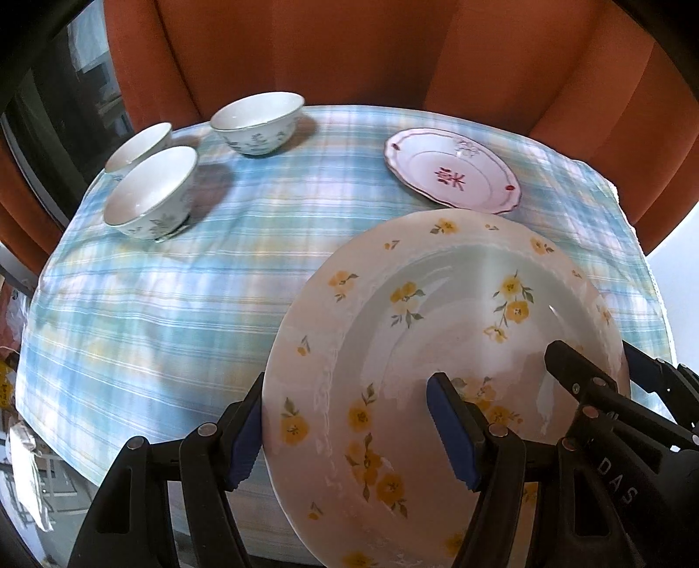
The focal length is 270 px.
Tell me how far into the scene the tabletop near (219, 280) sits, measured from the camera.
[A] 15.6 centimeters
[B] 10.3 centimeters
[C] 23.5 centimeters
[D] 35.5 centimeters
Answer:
[C] 23.5 centimeters
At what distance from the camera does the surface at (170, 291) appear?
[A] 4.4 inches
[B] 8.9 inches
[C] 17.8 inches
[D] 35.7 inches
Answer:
[B] 8.9 inches
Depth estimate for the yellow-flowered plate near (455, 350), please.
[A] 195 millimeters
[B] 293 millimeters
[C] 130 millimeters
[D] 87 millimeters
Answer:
[C] 130 millimeters
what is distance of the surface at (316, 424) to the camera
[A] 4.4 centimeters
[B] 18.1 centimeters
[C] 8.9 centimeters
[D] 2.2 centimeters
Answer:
[C] 8.9 centimeters
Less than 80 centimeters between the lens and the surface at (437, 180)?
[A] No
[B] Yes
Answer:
[B] Yes
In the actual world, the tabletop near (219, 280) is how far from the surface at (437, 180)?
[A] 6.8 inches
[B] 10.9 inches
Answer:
[B] 10.9 inches
